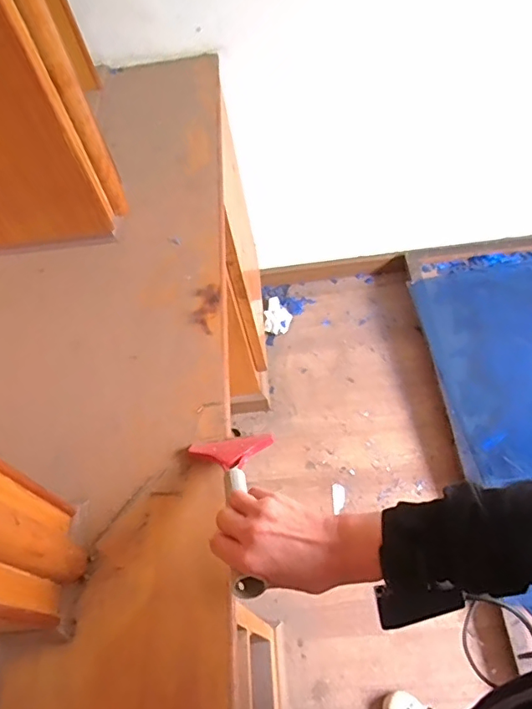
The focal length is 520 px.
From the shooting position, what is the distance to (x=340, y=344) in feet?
5.140

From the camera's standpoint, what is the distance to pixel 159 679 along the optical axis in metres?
0.493

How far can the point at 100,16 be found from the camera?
1.023 m

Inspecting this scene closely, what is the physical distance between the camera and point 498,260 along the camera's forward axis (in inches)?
62.29

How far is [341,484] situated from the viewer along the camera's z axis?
132.1 centimetres

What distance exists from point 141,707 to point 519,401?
1151mm

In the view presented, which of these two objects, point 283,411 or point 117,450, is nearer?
point 117,450

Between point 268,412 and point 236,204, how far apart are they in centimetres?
57.6

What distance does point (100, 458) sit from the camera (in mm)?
622

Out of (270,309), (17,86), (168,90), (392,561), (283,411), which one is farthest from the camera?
(270,309)

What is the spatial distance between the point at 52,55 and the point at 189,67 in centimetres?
50.5

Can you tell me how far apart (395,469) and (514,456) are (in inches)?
11.16

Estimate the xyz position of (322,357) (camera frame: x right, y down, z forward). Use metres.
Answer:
(0.167, 0.009, 1.540)

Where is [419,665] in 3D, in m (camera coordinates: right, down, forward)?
(0.321, 0.651, 1.088)

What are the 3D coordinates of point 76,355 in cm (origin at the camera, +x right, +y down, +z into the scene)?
(-26.0, 0.2, 71.4)

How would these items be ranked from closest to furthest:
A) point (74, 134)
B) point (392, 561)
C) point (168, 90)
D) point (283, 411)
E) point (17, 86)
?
point (392, 561)
point (17, 86)
point (74, 134)
point (168, 90)
point (283, 411)

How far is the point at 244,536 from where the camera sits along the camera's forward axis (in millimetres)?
431

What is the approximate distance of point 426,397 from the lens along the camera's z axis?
1.436 metres

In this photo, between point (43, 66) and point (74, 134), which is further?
point (74, 134)

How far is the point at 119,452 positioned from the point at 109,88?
83.2cm

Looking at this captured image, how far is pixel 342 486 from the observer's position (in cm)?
131.4

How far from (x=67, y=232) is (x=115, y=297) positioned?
137 mm

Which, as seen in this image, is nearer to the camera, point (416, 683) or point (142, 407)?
point (142, 407)
